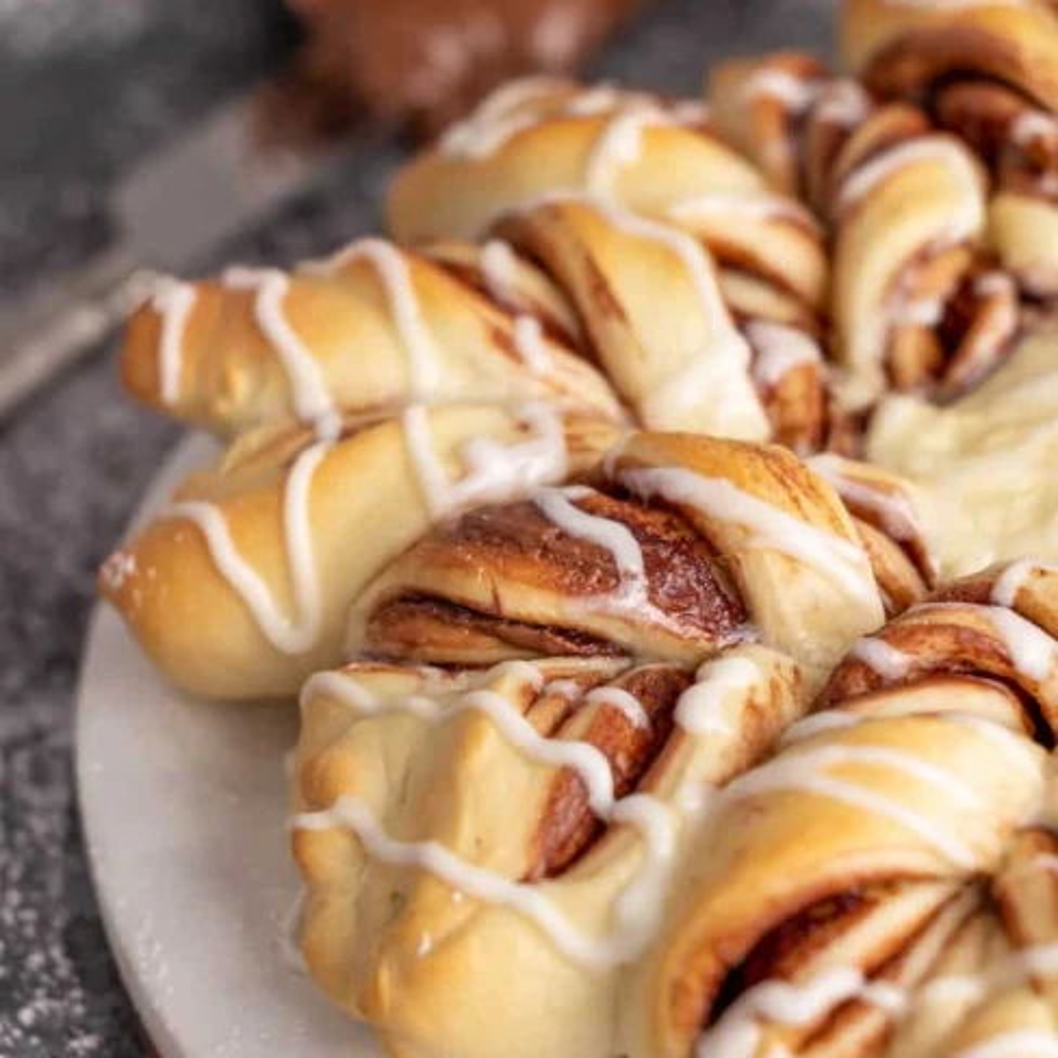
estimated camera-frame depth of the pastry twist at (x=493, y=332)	451 millimetres
